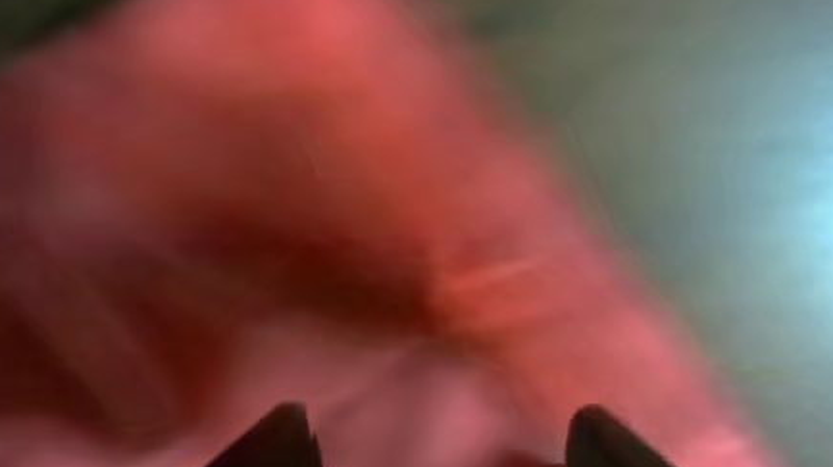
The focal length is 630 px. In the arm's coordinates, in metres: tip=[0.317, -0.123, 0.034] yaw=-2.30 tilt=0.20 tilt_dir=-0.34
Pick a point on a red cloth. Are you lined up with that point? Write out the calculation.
Red cloth: at (241, 227)
Where the gripper would land: (450, 351)
Gap right in the picture ≈ -0.040 m
Gap up in the picture ≈ 0.025 m
Picture right, in the arm's axes = (cos(yaw), sin(yaw)) = (cos(-2.30), sin(-2.30)) = (-0.666, -0.746)
Picture up, in the arm's axes = (-sin(yaw), cos(yaw)) = (0.746, -0.666)
Move = gap right * picture right + gap up * picture up = -0.040 * (-0.666, -0.746) + 0.025 * (0.746, -0.666) = (0.045, 0.013) m
Target = tip + move = (0.317, -0.123) + (0.045, 0.013) = (0.362, -0.110) m
Distance to move = sqrt(0.045^2 + 0.013^2) = 0.047 m
Lined up (within 0.02 m)? 0.047 >= 0.02, so no
